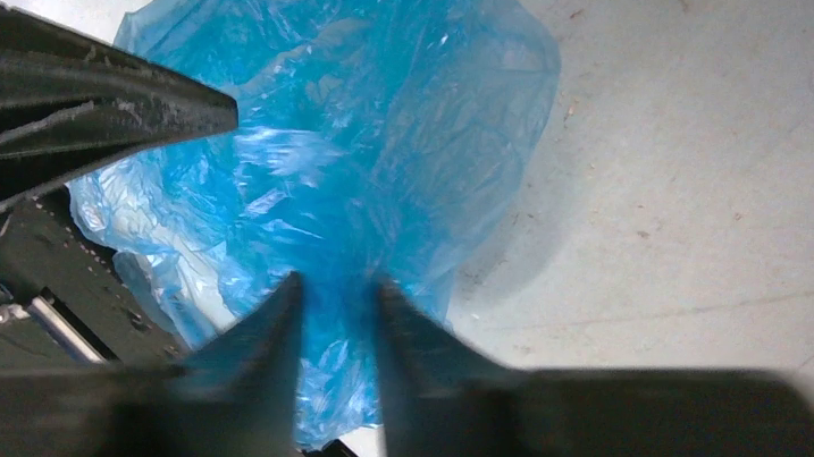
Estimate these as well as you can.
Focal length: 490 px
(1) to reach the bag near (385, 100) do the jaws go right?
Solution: yep
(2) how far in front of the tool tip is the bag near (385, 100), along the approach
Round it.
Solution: 5 cm
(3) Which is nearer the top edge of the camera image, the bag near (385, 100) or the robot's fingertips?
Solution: the bag near (385, 100)
